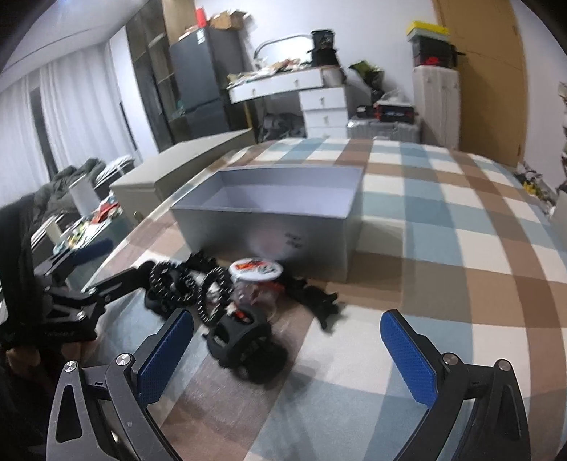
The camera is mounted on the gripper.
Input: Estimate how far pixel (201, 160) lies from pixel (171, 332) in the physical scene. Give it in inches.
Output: 19.6 in
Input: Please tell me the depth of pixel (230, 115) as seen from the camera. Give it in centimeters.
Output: 180.9 cm
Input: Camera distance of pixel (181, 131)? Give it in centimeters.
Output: 219.9 cm
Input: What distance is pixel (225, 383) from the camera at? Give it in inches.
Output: 4.9 in
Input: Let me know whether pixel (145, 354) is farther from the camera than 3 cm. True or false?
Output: True
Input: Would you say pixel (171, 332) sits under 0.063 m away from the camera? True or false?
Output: False
